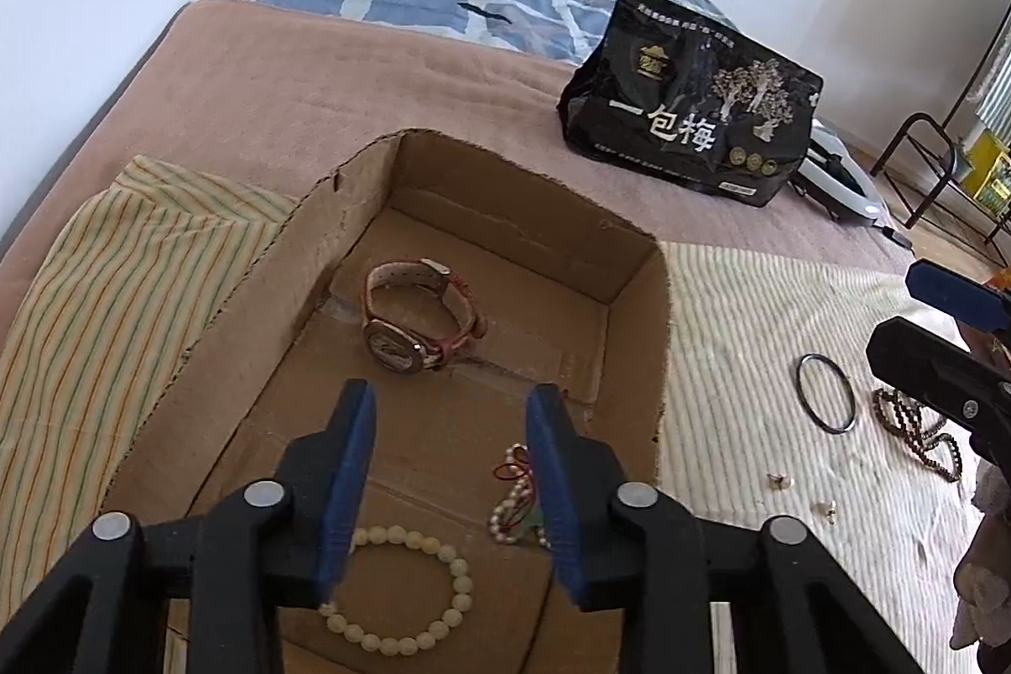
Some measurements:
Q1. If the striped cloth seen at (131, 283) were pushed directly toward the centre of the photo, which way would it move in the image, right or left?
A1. Right

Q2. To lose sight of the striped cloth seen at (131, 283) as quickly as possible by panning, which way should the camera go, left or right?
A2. Right

